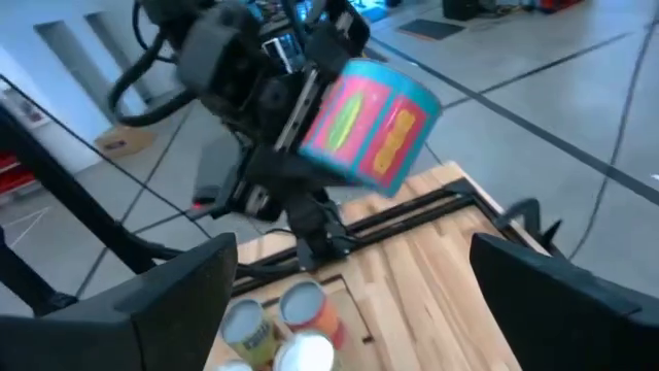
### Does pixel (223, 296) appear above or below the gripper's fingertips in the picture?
Below.

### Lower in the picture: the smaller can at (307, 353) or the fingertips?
The smaller can at (307, 353).

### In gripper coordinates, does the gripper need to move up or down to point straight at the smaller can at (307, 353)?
Down.

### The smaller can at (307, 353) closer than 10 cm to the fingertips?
No.

